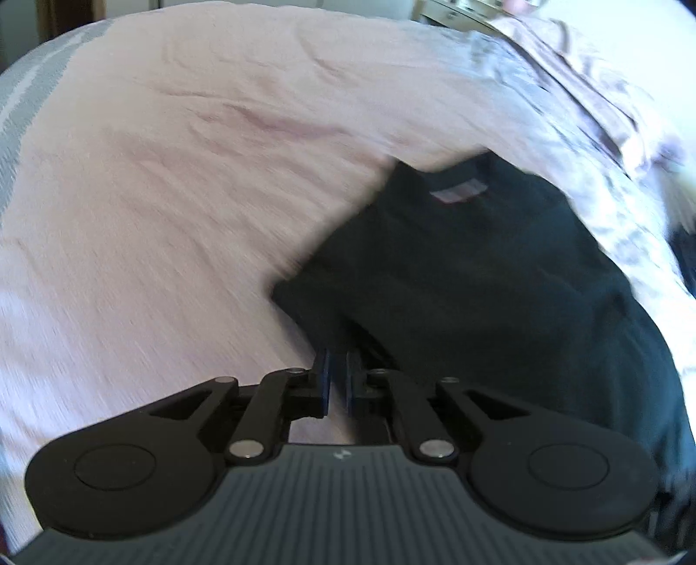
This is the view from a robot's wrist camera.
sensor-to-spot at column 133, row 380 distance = 18 cm.
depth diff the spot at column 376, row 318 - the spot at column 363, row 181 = -10 cm.
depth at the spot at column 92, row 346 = 18 cm.
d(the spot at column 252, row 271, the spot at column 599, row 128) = 99 cm.
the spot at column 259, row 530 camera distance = 4 cm.
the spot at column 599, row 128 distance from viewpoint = 64 cm.
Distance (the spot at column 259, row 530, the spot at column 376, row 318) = 19 cm.
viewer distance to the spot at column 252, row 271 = 25 cm.
